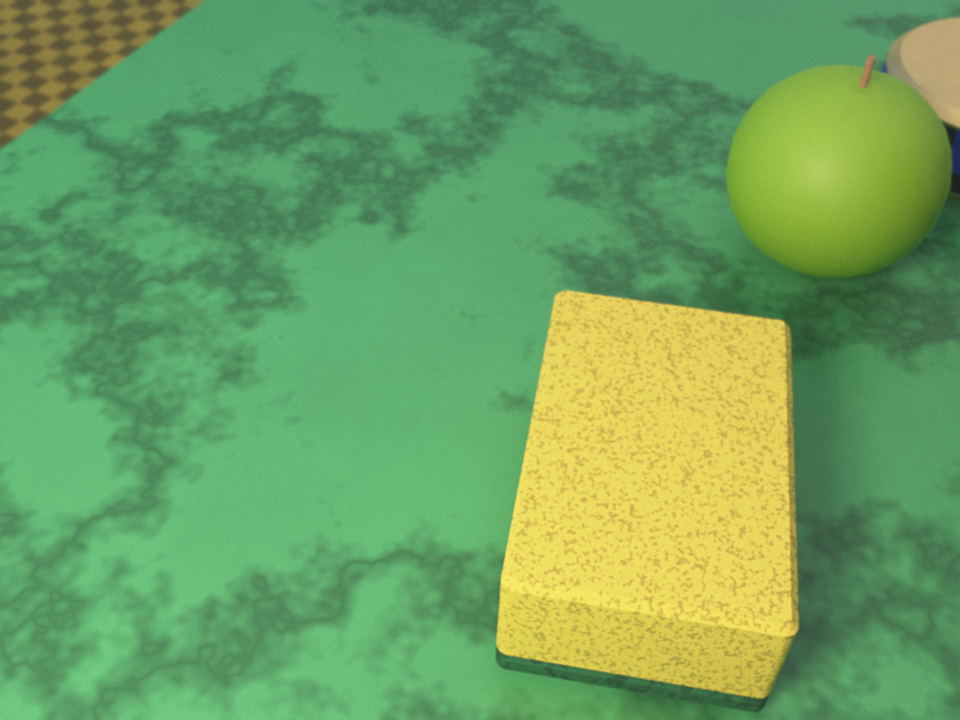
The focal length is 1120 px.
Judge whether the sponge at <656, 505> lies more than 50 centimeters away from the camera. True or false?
false
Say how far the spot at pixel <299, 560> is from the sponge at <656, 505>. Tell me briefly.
Roughly 9.7 centimeters in a straight line.
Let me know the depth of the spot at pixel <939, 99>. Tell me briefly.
It's 40.3 centimeters away.
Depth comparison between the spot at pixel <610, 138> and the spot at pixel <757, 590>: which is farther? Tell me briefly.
The spot at pixel <610, 138> is deeper.
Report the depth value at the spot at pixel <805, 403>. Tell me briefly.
34.5 centimeters.
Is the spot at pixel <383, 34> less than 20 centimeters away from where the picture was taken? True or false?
false
